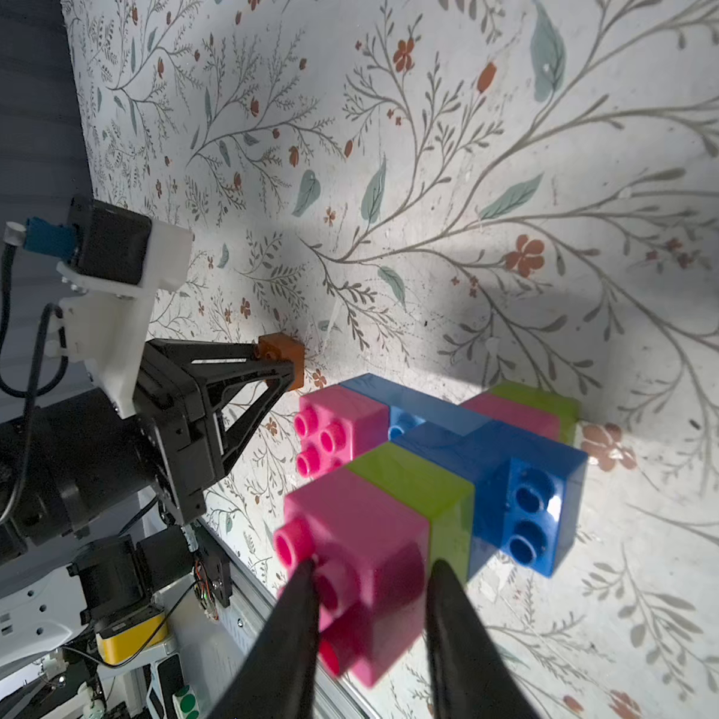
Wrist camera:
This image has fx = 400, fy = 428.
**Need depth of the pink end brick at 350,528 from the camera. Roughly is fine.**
Roughly 89 millimeters from the viewpoint.

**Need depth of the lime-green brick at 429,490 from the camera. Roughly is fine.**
Roughly 103 millimeters from the viewpoint.

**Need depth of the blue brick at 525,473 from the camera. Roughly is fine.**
Roughly 116 millimeters from the viewpoint.

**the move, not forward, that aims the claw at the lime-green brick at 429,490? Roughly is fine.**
I'd say 12 millimeters to the right and 13 millimeters up.

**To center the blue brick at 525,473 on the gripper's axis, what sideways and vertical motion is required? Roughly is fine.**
Go 41 millimeters to the right and 7 millimeters up.

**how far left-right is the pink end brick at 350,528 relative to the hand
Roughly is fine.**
7 millimeters to the left or so.

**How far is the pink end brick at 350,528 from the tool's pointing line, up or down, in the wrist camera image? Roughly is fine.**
15 millimeters up in the tool frame.

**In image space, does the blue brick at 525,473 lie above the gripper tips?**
Yes.

